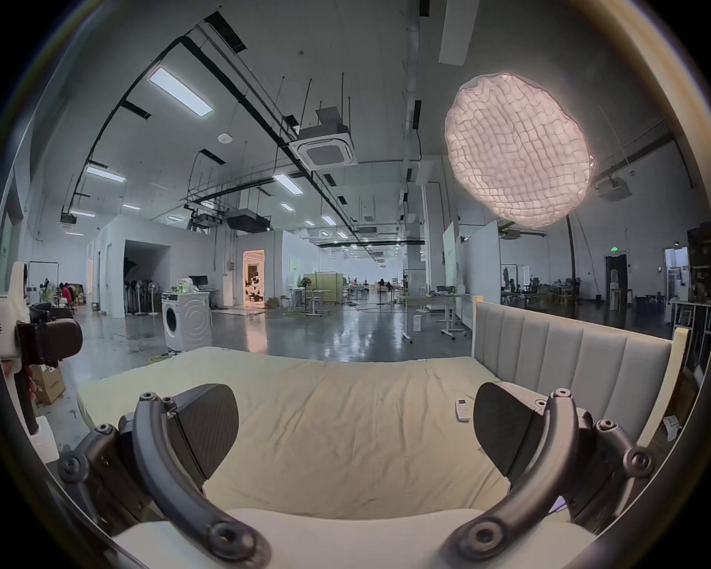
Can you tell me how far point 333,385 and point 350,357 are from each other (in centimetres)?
185.4

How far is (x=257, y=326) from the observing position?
4610 millimetres

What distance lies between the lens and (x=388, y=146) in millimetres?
5670

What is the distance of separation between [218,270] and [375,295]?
6344 mm

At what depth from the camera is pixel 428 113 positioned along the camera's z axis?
3.98 metres

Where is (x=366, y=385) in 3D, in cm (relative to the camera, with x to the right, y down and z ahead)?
(5.1, 47.7, 91.8)

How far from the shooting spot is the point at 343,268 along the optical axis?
8092 millimetres

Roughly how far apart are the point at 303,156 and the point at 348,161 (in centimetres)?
86.4

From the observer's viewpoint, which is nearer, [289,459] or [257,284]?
[289,459]

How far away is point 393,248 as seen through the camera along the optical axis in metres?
7.99

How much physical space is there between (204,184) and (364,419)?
9664 millimetres

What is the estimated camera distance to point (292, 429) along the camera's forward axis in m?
0.57

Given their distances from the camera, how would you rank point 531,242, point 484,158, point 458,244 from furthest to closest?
point 531,242 → point 458,244 → point 484,158

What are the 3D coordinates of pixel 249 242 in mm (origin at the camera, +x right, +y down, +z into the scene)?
(-4390, -1724, 7855)

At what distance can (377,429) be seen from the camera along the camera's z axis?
59.0cm

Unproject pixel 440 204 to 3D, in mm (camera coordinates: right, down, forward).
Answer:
(2689, -2565, 6063)

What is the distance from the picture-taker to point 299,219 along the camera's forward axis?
8355mm

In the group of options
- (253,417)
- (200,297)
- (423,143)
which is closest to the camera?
(253,417)

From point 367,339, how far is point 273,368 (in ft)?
8.70

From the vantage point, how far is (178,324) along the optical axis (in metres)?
2.13

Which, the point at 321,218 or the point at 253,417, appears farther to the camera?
the point at 321,218

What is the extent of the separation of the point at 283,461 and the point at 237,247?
9183 millimetres

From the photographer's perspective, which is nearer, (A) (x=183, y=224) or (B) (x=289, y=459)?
(B) (x=289, y=459)
